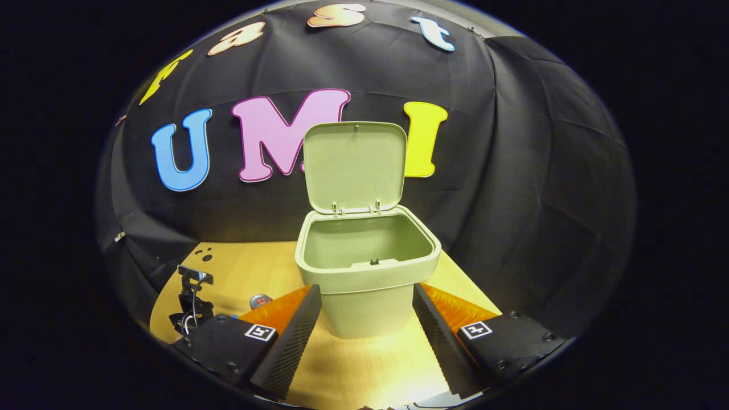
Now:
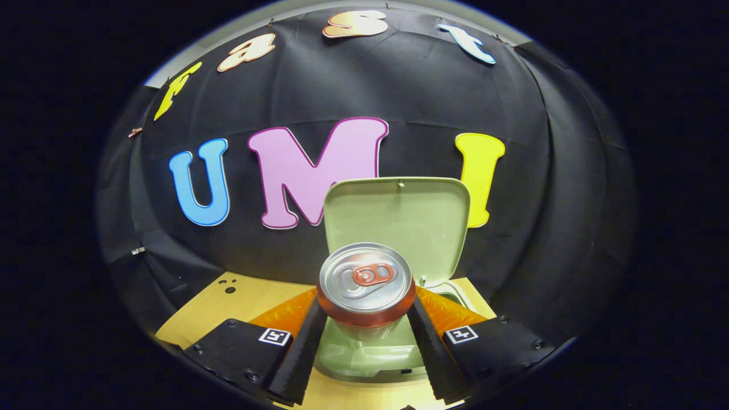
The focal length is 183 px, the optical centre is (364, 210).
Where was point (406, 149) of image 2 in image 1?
[364, 112]
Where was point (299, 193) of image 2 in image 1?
[274, 148]
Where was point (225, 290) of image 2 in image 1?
[203, 259]
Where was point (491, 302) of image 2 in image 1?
[449, 252]
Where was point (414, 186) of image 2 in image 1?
[367, 128]
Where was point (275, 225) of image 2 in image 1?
[251, 178]
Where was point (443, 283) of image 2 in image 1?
[395, 206]
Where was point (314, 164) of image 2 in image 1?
[288, 124]
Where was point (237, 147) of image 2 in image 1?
[220, 115]
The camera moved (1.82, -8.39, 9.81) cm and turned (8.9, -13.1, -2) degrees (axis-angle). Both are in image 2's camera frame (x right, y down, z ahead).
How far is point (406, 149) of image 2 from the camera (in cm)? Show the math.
Same point in image 1: (364, 112)
Lens distortion: too large to triangulate
Depth by eye ≈ 38.5 cm
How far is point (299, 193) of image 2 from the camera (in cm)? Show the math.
Same point in image 1: (274, 148)
Lens distortion: too large to triangulate
Depth by eye ≈ 42.8 cm
